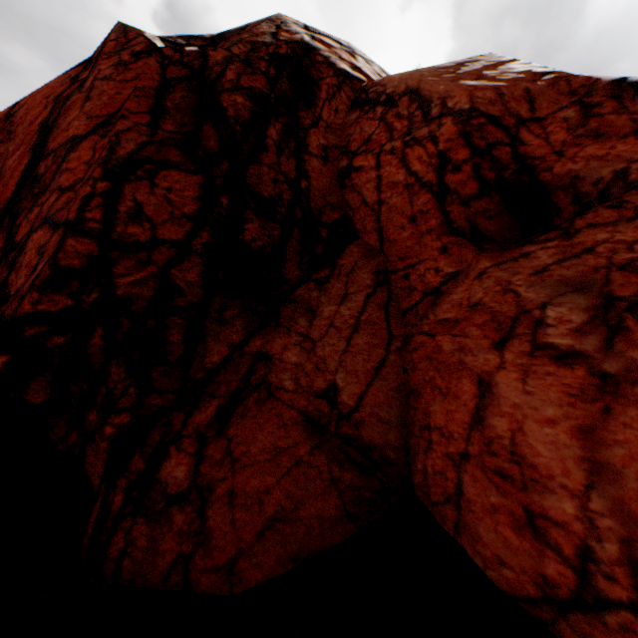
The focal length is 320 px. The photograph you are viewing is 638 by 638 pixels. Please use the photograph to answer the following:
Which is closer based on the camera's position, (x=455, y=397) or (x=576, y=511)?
(x=576, y=511)

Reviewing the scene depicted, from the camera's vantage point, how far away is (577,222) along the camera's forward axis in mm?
4305

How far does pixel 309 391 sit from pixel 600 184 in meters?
5.12

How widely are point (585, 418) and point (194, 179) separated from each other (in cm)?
673

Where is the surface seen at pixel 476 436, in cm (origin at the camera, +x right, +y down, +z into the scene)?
(184, 138, 375)

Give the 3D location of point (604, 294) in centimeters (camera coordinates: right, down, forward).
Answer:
(325, -28, 363)

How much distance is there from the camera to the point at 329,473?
4297mm

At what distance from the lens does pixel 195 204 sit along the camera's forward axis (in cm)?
577

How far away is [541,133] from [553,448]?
5.06 metres

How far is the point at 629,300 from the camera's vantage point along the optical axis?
3.46 m

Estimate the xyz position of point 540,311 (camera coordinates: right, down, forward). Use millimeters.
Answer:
(2728, -92, 3924)

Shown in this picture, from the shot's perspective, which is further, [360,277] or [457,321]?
[360,277]

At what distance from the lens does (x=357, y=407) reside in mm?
4875

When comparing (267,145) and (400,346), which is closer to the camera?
(400,346)

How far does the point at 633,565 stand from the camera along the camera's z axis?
8.04 ft

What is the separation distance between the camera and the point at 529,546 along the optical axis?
2.95m

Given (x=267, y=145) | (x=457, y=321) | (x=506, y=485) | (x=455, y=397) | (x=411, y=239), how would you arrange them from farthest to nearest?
(x=267, y=145)
(x=411, y=239)
(x=457, y=321)
(x=455, y=397)
(x=506, y=485)

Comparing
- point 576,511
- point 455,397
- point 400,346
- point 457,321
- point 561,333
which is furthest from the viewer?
point 400,346

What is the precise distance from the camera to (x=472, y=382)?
4.05 meters

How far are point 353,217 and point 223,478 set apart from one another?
534 cm

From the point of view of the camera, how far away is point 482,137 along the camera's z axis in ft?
18.2

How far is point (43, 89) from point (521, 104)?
12.0 meters

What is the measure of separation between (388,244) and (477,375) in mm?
3203
